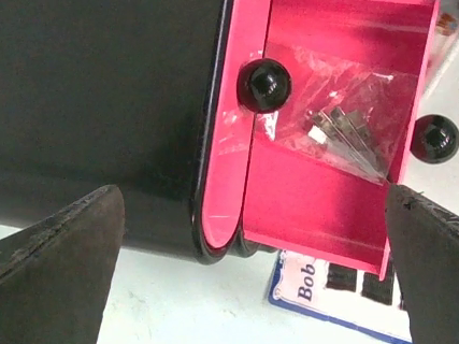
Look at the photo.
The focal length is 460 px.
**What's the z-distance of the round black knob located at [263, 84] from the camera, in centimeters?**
That's 24.9 centimeters.

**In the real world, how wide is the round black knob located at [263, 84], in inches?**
Maybe 1.1 inches.

